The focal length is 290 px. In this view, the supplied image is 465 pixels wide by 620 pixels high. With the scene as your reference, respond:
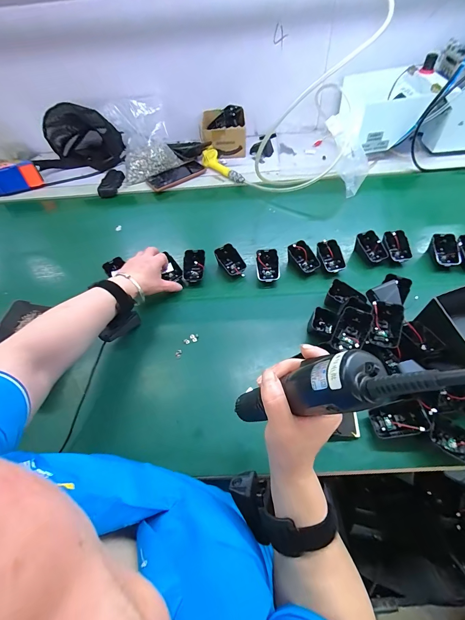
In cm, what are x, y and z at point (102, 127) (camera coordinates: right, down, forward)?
(-37.7, -53.2, 83.9)

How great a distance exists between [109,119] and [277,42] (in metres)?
0.502

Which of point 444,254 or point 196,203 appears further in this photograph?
point 196,203

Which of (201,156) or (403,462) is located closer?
(403,462)

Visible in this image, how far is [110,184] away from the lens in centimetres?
80.9

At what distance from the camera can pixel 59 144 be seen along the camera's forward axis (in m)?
0.933

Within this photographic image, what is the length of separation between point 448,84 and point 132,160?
2.538ft

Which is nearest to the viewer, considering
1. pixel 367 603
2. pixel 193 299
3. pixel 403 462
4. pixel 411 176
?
pixel 367 603

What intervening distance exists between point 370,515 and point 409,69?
3.623 ft

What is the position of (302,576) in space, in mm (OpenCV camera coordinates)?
(63, 240, 260)

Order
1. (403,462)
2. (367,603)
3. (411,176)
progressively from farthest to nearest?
(411,176) > (403,462) > (367,603)

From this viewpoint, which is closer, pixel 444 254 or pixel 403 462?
pixel 403 462

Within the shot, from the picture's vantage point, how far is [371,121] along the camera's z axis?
0.732 meters

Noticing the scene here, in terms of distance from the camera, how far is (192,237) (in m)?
0.846

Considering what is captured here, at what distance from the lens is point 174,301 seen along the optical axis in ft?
1.887

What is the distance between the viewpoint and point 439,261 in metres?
0.578

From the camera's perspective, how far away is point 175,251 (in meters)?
0.874

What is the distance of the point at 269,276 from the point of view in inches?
22.80

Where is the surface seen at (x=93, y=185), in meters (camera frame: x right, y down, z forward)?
(-0.396, -0.356, 0.824)

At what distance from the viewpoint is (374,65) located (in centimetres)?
84.2

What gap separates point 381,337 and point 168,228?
2.087 feet

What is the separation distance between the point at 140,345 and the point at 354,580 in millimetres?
423

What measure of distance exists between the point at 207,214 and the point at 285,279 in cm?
35.3
